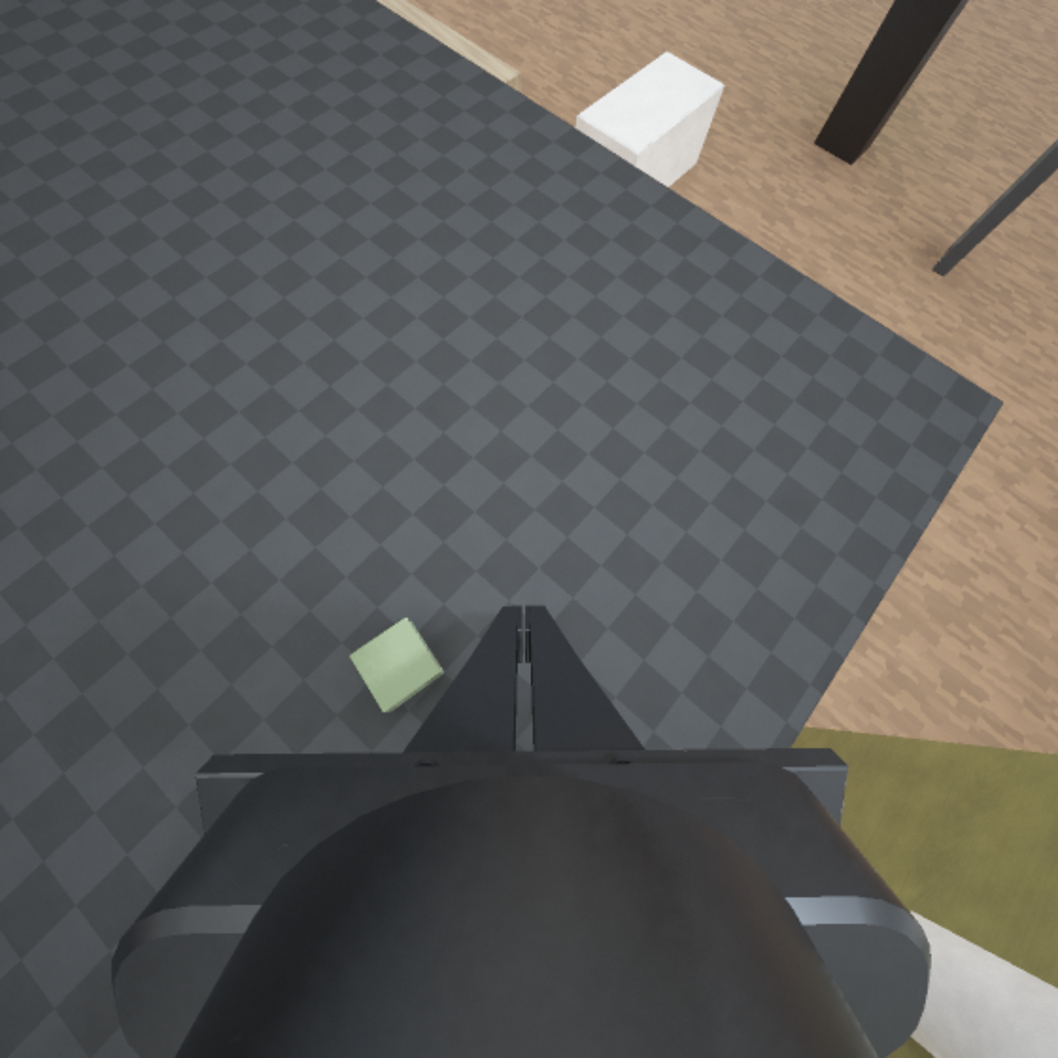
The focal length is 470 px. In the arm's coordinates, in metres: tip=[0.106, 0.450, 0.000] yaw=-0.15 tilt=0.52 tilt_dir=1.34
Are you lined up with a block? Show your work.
Block: pixel (397, 665)
Spot straight below the gripper: (519, 635)
Gap right in the picture ≈ -0.052 m
Gap up in the picture ≈ -0.014 m
Picture right, in the arm's axes = (cos(yaw), sin(yaw)) = (cos(-0.15), sin(-0.15)) = (0.989, -0.149)
Picture up, in the arm's axes = (-sin(yaw), cos(yaw)) = (0.149, 0.989)
Move = gap right · picture right + gap up · picture up = -0.052 · (0.989, -0.149) + (-0.014) · (0.149, 0.989) = (-0.054, -0.006) m
Goal = tip + move = (0.106, 0.450) + (-0.054, -0.006) = (0.052, 0.444) m
Distance to move = √((-0.054)² + (-0.006)²) = 0.054 m
Lined up (within 0.02 m)? 0.054 ≥ 0.02, so no
